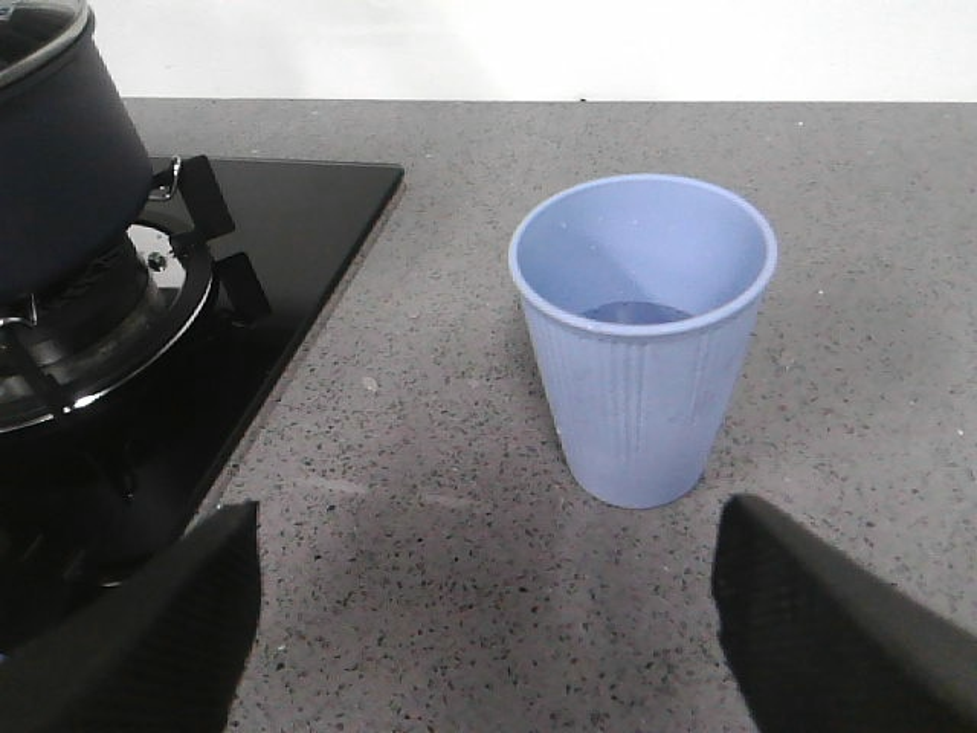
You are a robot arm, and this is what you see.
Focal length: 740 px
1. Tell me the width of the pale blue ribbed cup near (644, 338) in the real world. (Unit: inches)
Somewhere near 3.0 in.
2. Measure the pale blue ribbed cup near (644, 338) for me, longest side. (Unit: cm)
Roughly 11.6 cm.
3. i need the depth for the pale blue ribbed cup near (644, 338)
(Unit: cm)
Roughly 20.9 cm.
